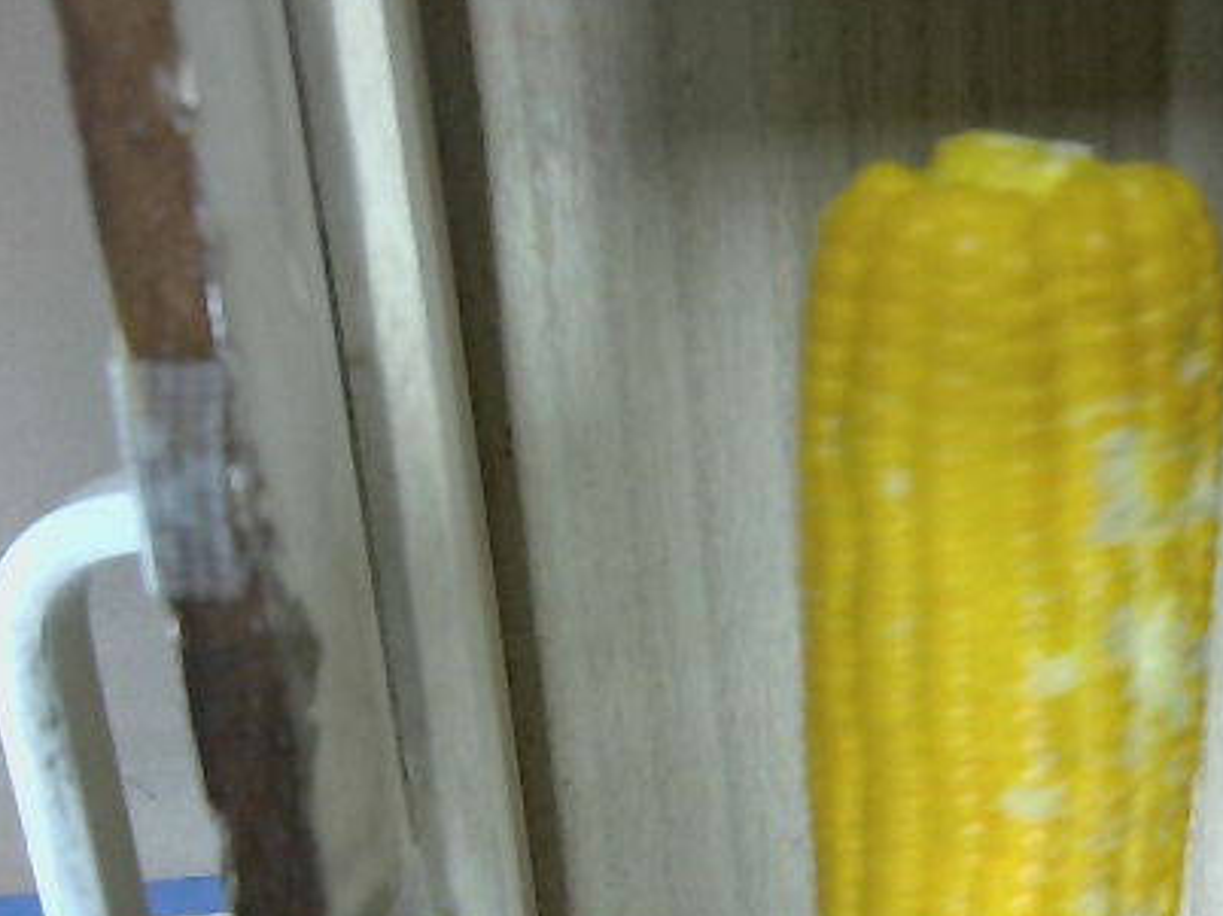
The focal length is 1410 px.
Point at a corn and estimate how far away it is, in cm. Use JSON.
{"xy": [1017, 299], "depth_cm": 14.7}
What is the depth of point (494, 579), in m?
0.205
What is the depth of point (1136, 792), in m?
0.162
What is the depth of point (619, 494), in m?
0.205
